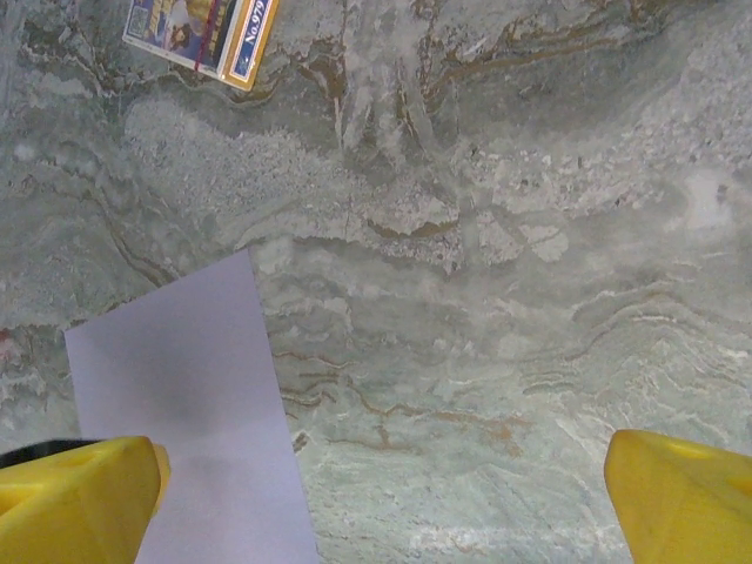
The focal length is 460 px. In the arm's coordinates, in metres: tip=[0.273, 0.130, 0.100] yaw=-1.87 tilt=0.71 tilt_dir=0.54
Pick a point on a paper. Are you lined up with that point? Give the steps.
Paper: pixel (173, 369)
Going straight down, the gripper lands at: (509, 381)
Offset right in the image ≈ -0.194 m
Offset up in the image ≈ -0.011 m (measured parallel to the ground, though from here the point appears above the landing spot)
Image right, in the arm's axes = (cos(yaw), sin(yaw)) = (cos(-1.87), sin(-1.87)) = (-0.295, -0.956)
Image up, in the arm's axes = (-sin(yaw), cos(yaw)) = (0.956, -0.295)
Move = offset right * image right + offset up * image up = -0.194 * (-0.295, -0.956) + (-0.011) * (0.956, -0.295) = (0.047, 0.189) m
New position = tip + move = (0.273, 0.130) + (0.047, 0.189) = (0.320, 0.319) m
Length of the move = sqrt(0.047^2 + 0.189^2) = 0.195 m
Lined up (within 0.02 m)? 0.195 >= 0.02, so no
